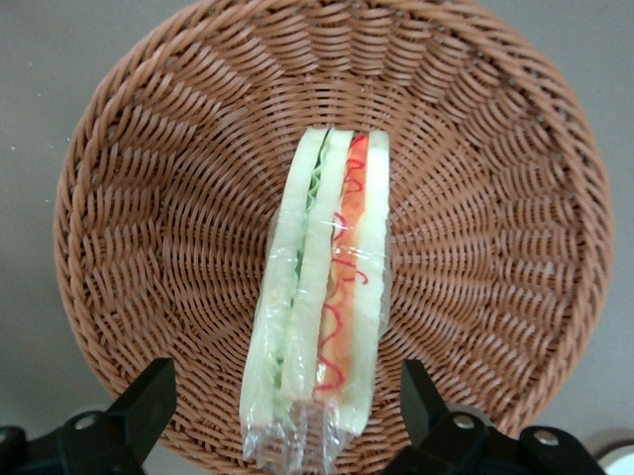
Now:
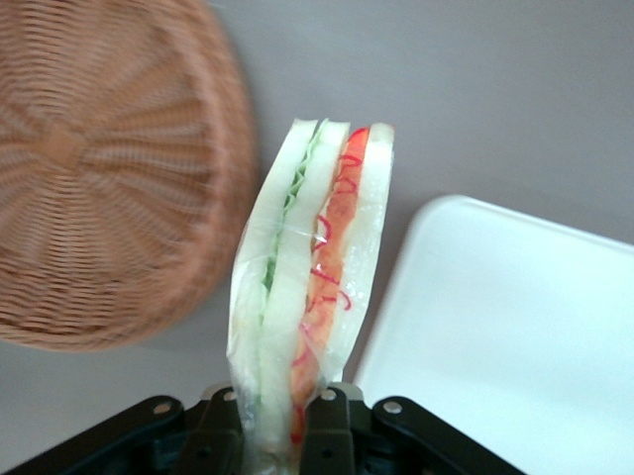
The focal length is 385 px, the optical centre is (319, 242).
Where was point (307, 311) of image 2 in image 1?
moved
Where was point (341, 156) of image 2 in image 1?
moved
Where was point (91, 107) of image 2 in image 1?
hidden
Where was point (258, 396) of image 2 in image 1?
moved
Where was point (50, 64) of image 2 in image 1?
hidden
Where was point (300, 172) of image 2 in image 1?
moved
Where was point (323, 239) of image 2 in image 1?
moved
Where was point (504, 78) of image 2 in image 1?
out of view
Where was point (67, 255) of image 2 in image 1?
hidden
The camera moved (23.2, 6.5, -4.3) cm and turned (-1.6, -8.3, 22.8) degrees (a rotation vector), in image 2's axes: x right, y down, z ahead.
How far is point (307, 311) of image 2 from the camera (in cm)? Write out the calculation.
In image 1: it moved, so can't triangulate
Depth ≈ 12.0 cm
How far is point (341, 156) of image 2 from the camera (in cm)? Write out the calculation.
In image 1: it moved, so can't triangulate
Depth ≈ 15.2 cm
